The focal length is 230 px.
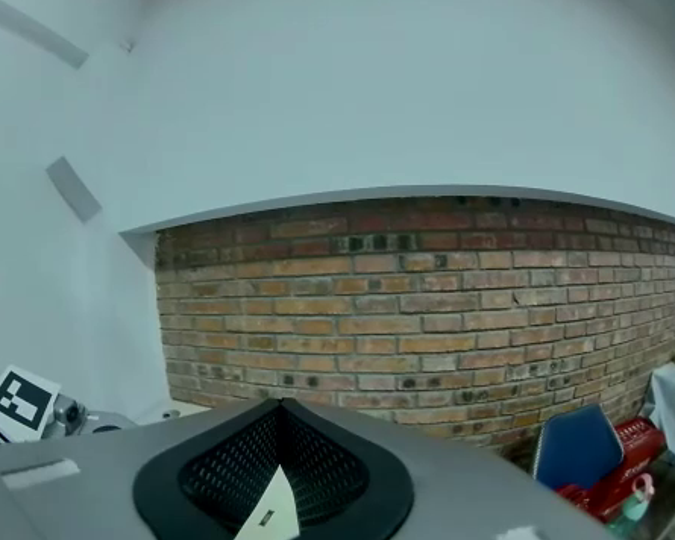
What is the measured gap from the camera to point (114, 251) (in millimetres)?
532

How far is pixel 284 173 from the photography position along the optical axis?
1.727 ft

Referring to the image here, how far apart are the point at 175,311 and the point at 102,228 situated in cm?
39.4

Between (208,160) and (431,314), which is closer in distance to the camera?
(208,160)

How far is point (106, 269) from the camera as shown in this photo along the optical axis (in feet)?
1.64

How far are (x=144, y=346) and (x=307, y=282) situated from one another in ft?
2.12

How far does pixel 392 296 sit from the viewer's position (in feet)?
2.18

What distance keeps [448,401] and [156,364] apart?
103.8 cm

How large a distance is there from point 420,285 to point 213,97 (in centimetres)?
82.1

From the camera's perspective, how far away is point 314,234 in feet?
2.21

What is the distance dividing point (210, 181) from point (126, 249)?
41.8 cm

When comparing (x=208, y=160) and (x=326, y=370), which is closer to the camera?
(x=208, y=160)

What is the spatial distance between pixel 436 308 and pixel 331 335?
0.32 meters

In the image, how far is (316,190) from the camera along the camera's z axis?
1.718ft

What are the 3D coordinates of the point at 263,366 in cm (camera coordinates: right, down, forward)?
(-23.1, 31.1, 66.7)

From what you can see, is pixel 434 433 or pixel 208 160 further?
pixel 434 433

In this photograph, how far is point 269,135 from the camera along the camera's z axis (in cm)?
52.8

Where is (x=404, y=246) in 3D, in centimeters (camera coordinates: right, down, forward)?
(19.1, -6.8, 66.6)

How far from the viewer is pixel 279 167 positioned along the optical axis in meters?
0.53

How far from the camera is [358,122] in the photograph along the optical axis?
1.715ft

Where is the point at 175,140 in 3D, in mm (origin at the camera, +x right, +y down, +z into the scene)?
(-463, -410, 536)
